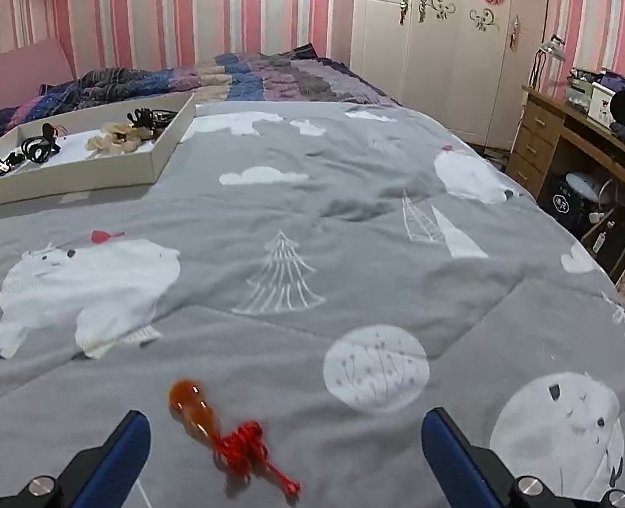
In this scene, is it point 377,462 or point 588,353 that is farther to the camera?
point 588,353

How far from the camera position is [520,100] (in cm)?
250.6

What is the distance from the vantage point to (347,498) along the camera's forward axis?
0.126 m

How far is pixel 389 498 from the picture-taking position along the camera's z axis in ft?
0.414

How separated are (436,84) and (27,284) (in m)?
2.829

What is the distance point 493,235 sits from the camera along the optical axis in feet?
0.980

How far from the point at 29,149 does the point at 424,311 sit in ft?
1.675

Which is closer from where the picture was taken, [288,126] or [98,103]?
[288,126]

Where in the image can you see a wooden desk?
[576,140]

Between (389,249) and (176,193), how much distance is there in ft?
0.634

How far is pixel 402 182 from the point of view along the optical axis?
0.350m

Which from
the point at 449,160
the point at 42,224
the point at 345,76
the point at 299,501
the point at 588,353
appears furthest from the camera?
the point at 345,76

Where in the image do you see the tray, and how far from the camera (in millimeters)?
(47, 181), 297 millimeters

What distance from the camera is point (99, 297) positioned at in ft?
0.667

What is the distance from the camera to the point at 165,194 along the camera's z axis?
309 mm

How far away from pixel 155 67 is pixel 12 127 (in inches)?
63.88

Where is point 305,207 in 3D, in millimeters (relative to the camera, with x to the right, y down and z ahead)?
(-5, -39, 302)

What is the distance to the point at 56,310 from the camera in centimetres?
19.1

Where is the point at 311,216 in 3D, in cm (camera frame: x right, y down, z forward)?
(-0.1, -3.0, 29.2)
